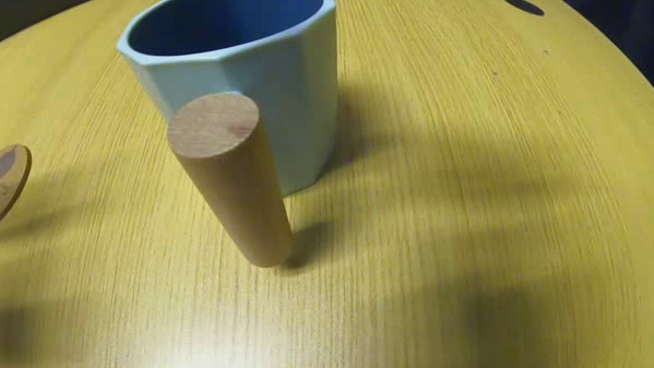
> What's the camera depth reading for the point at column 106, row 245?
6.3 in
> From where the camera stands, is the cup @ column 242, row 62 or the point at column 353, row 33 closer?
The cup @ column 242, row 62
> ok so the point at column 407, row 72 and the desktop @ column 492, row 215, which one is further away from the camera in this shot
The point at column 407, row 72
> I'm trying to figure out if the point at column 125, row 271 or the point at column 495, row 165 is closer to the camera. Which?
The point at column 125, row 271
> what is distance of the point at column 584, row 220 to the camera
6.5 in
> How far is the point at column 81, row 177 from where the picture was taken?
7.3 in
